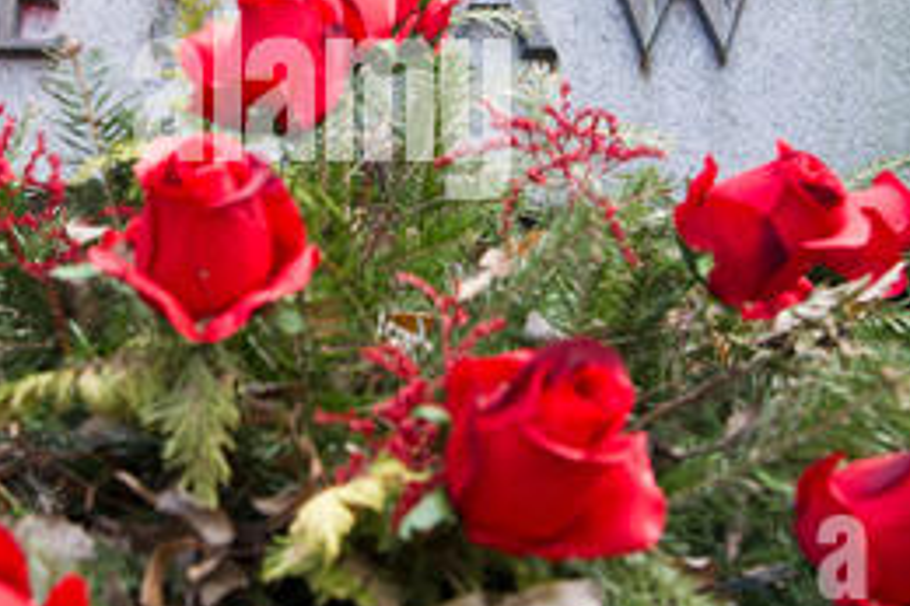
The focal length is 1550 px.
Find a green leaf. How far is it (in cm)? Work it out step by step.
Position in the image: (197, 425)
Endpoints: (194, 348), (201, 502)
Size in the image = √((201 − 194)² + (502 − 348)²) = 154 px
True size ≈ 5.1 cm
Depth = focal length × true size / size in the image = 1550 × 5.1 / 154 = 51.3 cm
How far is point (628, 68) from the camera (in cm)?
102.8
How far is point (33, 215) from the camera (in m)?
0.62
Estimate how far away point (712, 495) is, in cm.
54.5
